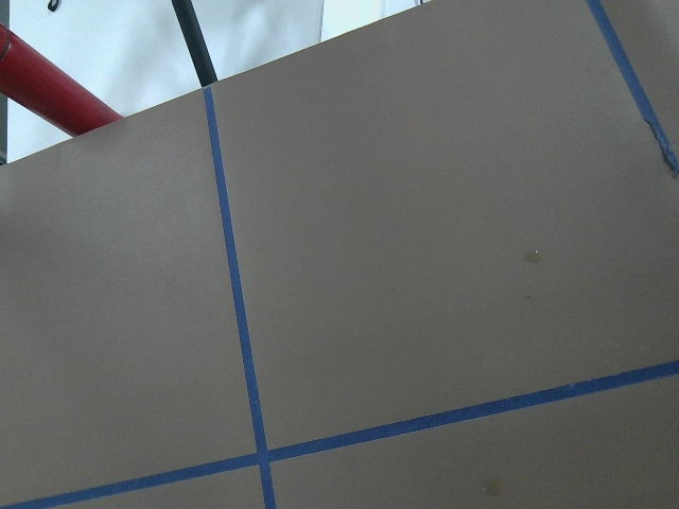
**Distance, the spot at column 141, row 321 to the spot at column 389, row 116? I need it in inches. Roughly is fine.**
13 in

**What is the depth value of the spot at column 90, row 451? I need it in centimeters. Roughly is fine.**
49 cm

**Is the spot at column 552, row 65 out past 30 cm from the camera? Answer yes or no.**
Yes

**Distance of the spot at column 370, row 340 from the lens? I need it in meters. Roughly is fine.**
0.44 m

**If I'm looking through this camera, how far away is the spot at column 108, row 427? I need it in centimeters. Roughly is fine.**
49 cm

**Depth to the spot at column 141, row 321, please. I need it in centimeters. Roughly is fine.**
51 cm

